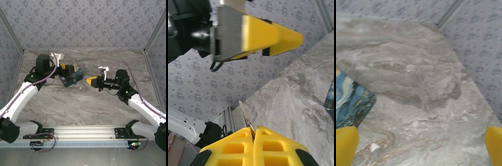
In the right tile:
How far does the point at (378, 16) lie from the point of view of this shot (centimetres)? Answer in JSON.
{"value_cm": 55.0}
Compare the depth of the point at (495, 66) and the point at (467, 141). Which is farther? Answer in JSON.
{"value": "point at (495, 66)"}
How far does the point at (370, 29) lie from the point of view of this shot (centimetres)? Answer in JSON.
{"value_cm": 49.1}
